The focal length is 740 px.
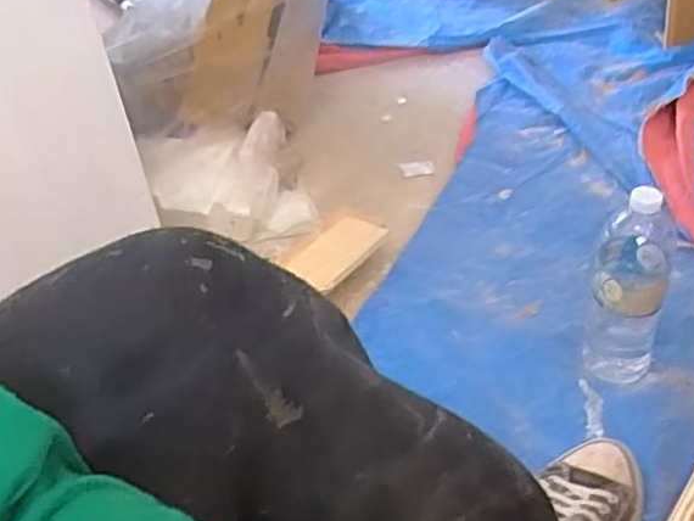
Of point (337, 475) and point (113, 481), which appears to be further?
point (337, 475)

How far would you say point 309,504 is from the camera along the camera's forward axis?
1.344ft

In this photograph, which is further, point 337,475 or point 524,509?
point 524,509

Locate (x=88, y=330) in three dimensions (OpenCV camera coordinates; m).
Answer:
(-0.116, 0.031, 0.331)

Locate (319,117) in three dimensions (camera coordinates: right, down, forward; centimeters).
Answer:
(-5.3, -27.6, 142.2)

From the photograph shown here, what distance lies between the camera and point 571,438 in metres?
0.81

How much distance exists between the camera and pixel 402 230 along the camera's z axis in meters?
1.12

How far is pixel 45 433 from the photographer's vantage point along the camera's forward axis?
29.3 cm

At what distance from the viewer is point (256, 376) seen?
1.184 ft

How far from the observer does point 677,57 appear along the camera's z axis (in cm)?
140.2

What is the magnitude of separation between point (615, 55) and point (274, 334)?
1.32 meters

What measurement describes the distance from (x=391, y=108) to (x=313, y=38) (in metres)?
0.25

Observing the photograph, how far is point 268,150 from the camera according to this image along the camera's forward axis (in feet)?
3.95

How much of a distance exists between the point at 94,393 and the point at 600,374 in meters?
0.69

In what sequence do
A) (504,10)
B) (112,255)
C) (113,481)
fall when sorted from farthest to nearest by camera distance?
1. (504,10)
2. (112,255)
3. (113,481)

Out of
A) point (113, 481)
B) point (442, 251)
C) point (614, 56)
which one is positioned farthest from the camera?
point (614, 56)

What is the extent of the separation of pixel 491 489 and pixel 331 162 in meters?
0.85

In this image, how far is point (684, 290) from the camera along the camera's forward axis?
3.131ft

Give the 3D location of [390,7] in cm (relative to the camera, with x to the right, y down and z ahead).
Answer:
(10.9, -63.9, 186.2)

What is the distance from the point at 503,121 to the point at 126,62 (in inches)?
25.94

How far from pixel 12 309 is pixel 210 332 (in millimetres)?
96

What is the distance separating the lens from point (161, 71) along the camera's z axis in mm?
1111

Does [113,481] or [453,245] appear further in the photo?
[453,245]
